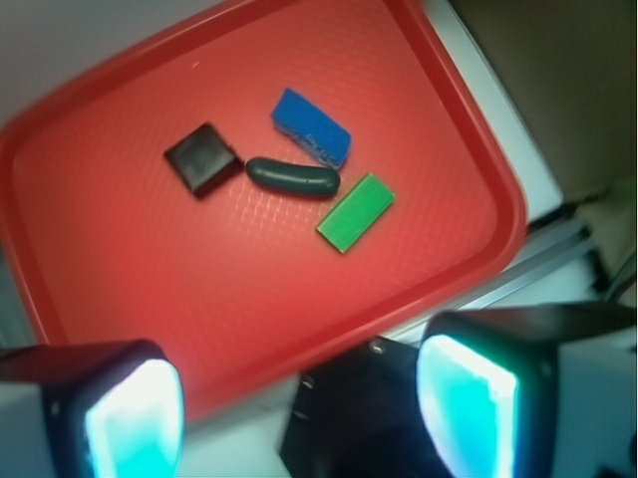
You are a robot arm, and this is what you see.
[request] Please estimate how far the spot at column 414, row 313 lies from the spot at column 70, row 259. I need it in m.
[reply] 0.296 m.
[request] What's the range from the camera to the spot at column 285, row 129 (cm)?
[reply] 26.6 cm.
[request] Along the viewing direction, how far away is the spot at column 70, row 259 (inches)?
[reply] 11.0 in.
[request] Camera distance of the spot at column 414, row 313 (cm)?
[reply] 25.7 cm.
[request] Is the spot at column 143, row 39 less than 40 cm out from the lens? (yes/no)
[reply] Yes.
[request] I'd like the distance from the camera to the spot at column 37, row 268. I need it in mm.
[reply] 280 mm.
